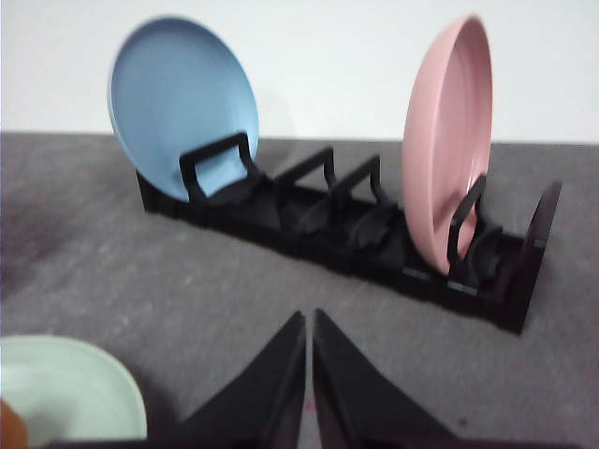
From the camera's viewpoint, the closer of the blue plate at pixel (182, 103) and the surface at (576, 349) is the surface at (576, 349).
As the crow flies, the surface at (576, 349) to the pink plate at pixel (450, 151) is 19.0 cm.
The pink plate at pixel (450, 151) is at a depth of 39.1 cm.
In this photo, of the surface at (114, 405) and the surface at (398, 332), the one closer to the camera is the surface at (114, 405).
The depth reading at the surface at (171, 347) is 30.3 cm.
